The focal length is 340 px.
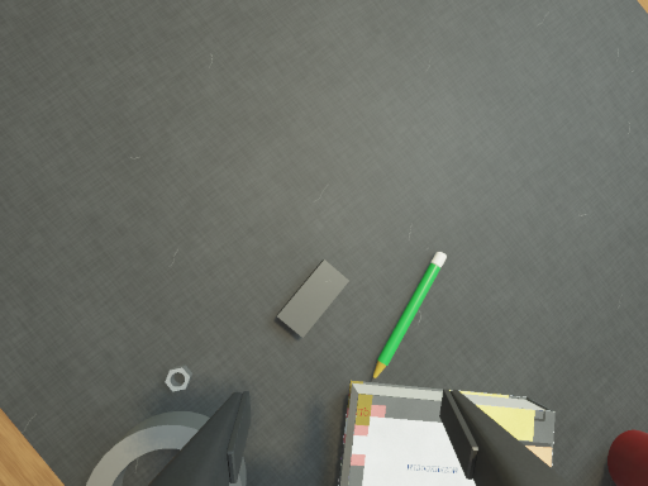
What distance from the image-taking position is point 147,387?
0.262 m

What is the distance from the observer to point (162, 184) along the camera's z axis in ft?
0.905

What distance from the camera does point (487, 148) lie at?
0.313 m

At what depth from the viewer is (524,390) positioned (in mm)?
298

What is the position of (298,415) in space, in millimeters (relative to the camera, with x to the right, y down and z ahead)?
(-21, 140, 273)

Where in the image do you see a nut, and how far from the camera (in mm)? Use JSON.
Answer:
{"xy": [174, 382], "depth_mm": 261}

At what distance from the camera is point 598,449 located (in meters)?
0.301

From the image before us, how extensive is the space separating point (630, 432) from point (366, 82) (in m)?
0.393

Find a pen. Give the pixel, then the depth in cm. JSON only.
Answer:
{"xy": [409, 313], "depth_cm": 28.2}

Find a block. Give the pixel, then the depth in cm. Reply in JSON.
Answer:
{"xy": [313, 298], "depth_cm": 26.6}

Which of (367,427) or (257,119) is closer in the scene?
(367,427)

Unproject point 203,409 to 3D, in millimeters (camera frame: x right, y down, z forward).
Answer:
(-95, 131, 265)

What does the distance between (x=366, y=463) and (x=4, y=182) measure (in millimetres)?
348

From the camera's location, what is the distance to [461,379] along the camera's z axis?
0.957 ft

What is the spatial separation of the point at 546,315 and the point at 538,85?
8.58 inches

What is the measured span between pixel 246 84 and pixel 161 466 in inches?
12.38

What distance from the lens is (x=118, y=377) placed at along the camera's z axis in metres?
0.260

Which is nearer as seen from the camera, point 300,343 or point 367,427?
point 367,427

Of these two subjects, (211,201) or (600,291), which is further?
(600,291)

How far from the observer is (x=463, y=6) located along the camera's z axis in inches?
12.68
